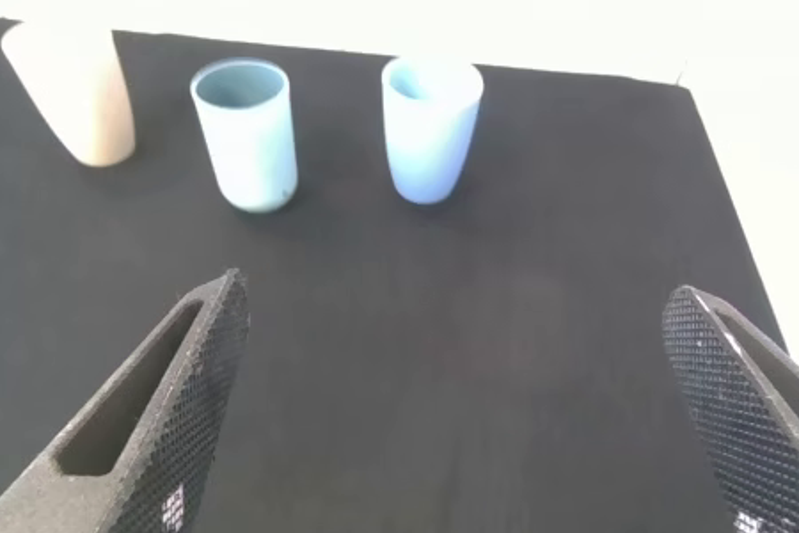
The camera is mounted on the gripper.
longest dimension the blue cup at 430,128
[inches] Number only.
4.7
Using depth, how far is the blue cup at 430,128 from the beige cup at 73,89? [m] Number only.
0.283
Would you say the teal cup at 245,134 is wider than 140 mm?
No.
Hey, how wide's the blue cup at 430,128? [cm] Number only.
7.1
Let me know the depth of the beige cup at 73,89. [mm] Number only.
449
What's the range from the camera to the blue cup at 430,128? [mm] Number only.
437
